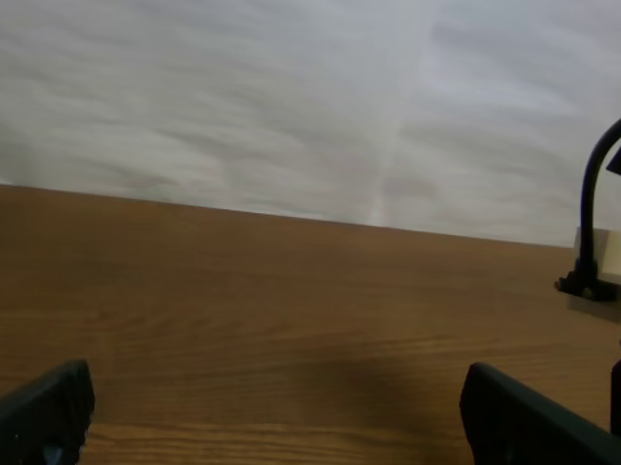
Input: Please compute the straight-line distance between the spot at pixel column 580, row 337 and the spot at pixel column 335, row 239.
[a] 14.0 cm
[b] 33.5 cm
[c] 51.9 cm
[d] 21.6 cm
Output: b
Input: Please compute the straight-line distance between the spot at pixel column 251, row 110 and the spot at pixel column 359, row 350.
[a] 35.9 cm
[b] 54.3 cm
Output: a
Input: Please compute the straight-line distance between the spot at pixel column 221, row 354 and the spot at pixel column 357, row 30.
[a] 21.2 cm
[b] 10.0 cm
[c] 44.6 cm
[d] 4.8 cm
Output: c
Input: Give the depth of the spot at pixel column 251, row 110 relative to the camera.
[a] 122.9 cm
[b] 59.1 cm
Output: b
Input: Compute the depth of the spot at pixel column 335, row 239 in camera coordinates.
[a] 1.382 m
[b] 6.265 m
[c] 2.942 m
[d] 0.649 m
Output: d
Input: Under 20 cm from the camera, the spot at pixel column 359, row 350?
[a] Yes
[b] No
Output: b
